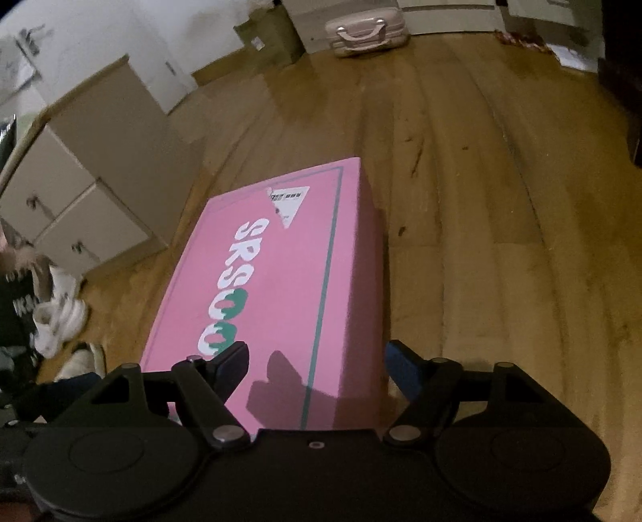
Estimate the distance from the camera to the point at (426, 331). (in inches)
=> 11.3
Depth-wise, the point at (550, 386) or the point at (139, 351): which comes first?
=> point at (550, 386)
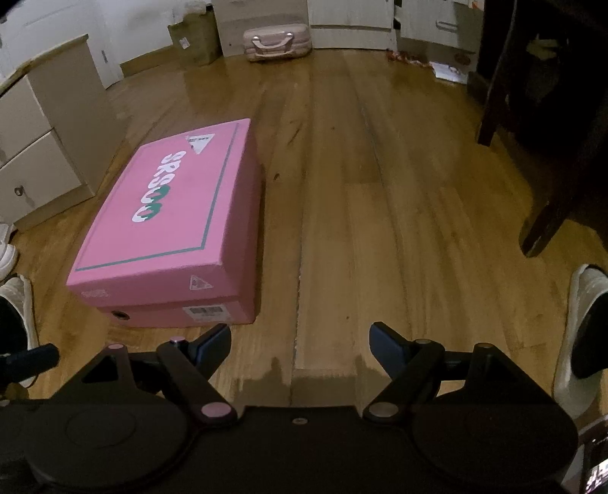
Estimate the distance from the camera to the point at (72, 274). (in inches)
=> 9.7
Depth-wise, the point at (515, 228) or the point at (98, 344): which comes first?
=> point at (98, 344)
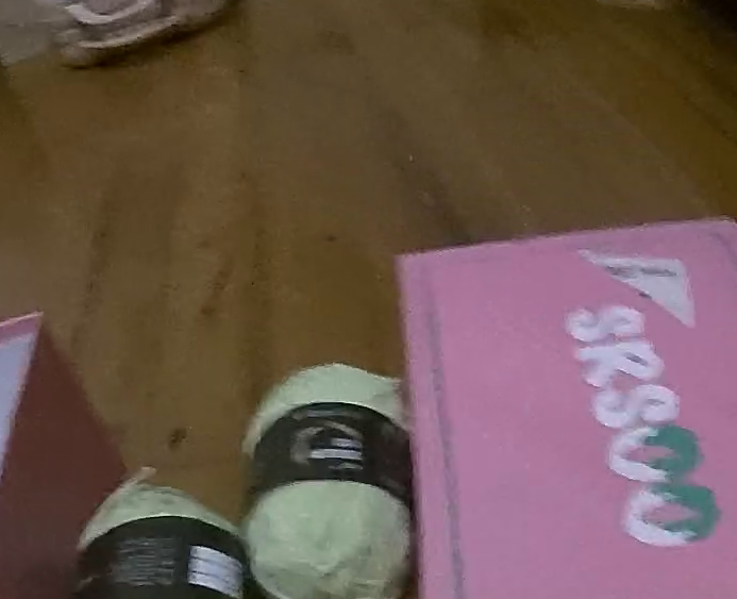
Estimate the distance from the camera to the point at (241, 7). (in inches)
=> 46.7
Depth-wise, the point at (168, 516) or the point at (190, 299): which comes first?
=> point at (168, 516)
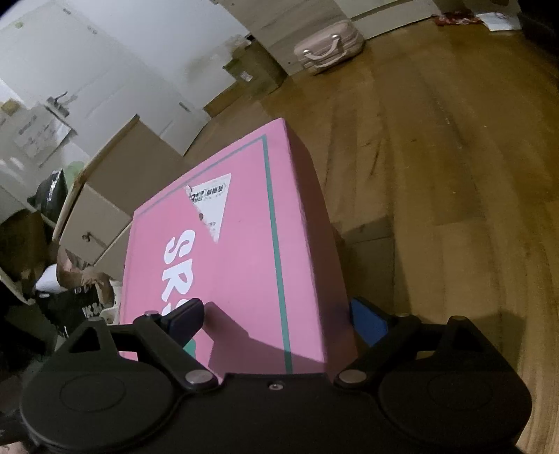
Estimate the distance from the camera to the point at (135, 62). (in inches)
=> 51.5
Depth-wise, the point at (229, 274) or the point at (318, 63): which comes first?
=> point at (229, 274)
